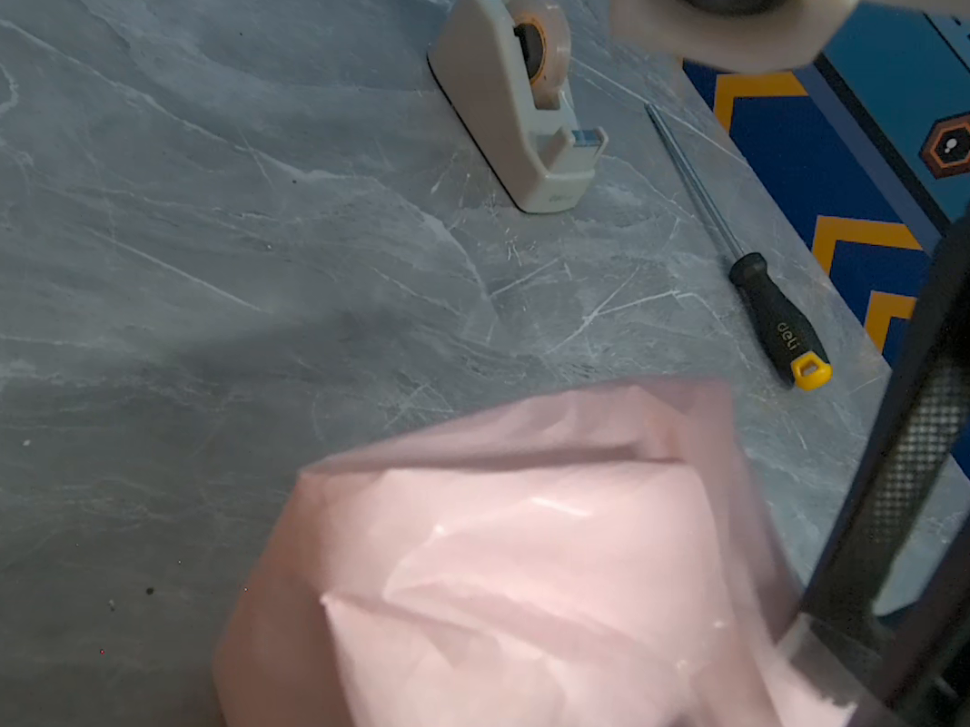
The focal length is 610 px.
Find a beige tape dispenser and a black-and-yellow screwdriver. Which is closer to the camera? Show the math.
Beige tape dispenser: at (519, 93), depth ≈ 33.3 cm
Black-and-yellow screwdriver: at (777, 319), depth ≈ 40.9 cm
Compare the depths: 33.3 < 40.9
Closer to the camera: beige tape dispenser
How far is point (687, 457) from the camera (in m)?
0.114
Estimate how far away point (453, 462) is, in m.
0.092
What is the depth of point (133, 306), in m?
0.217
